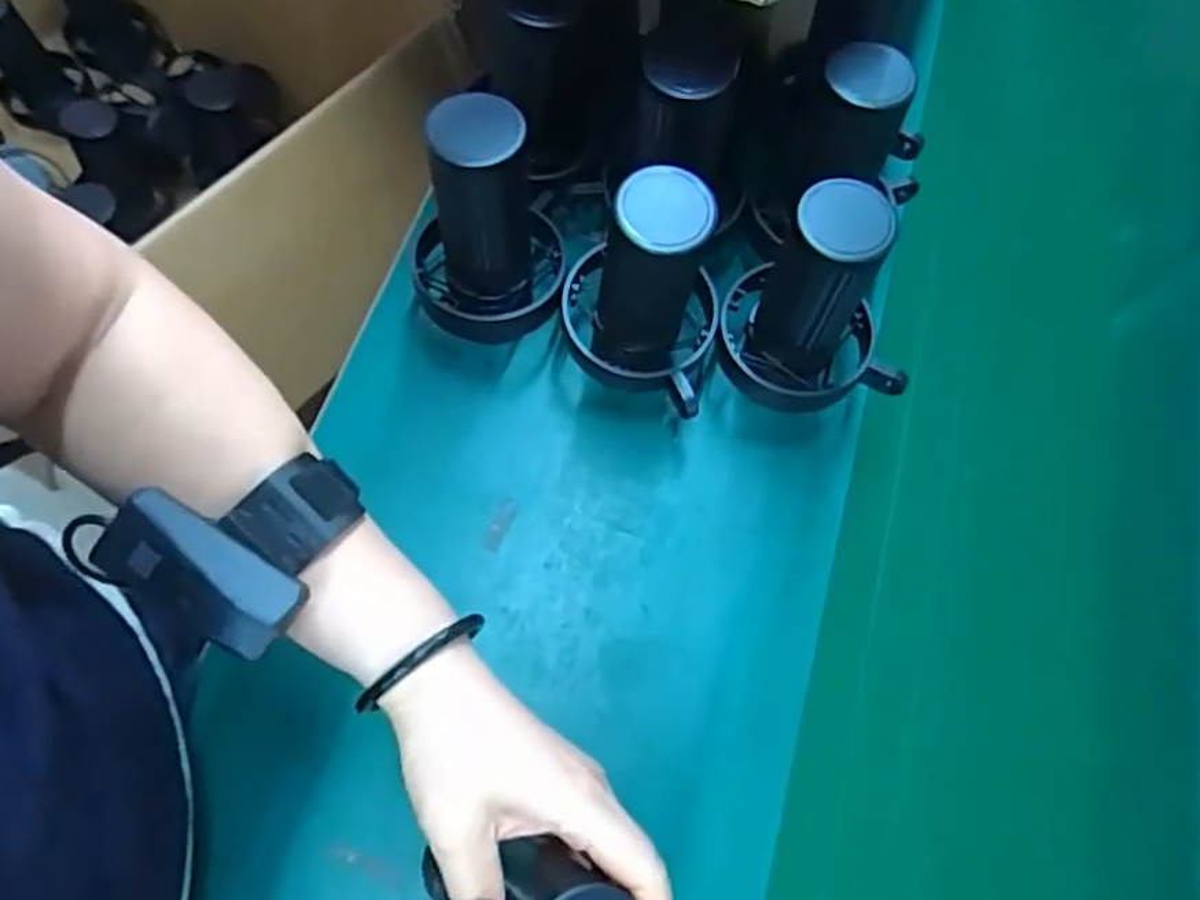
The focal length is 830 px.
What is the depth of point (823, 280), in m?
0.440
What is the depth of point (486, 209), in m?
0.456
